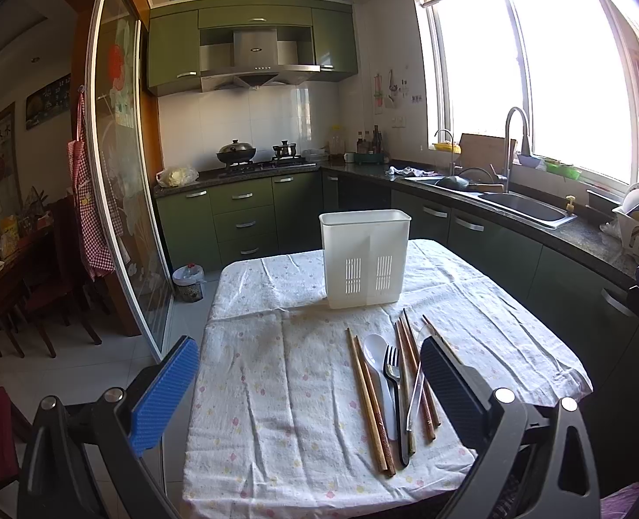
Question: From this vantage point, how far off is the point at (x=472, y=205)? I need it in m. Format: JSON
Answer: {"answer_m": 0.82}

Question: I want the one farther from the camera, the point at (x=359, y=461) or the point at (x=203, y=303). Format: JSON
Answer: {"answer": "point at (x=203, y=303)"}

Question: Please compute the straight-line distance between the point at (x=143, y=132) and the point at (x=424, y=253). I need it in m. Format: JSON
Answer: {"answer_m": 1.93}

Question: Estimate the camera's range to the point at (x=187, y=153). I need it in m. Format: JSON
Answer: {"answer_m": 2.03}

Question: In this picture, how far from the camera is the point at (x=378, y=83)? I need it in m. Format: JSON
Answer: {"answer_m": 1.83}

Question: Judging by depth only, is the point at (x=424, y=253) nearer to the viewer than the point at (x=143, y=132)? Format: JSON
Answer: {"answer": true}

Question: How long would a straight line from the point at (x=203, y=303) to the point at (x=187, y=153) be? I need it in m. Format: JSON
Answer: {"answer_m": 1.32}

